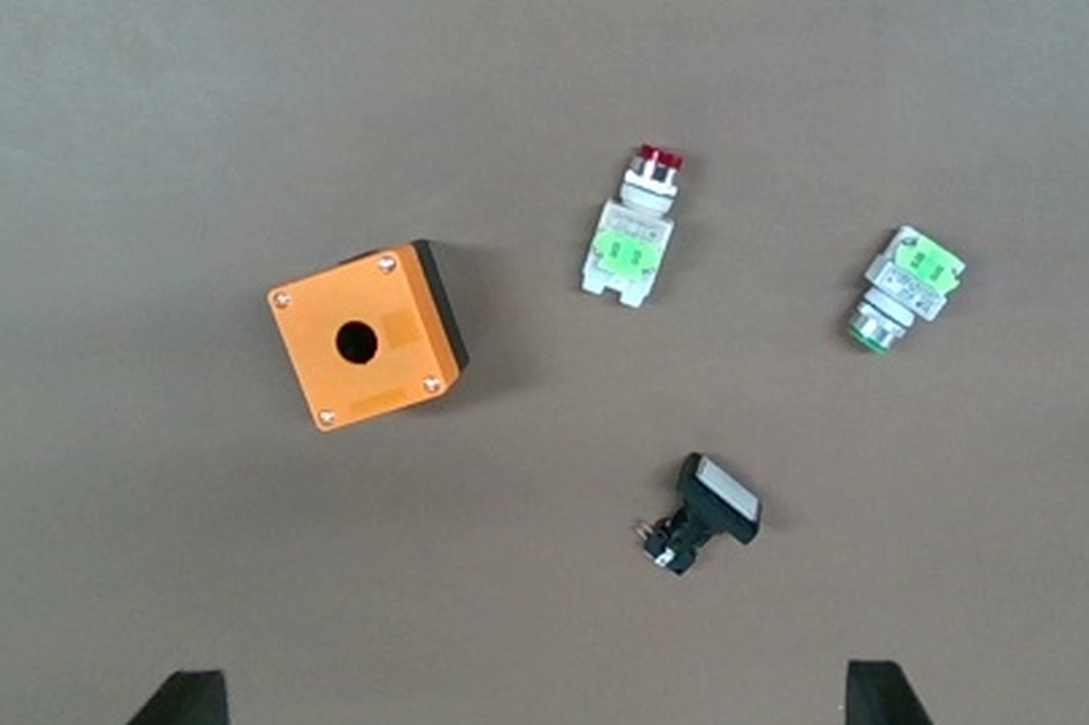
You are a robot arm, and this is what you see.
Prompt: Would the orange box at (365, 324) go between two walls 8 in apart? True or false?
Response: True

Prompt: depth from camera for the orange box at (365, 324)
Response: Around 525 mm

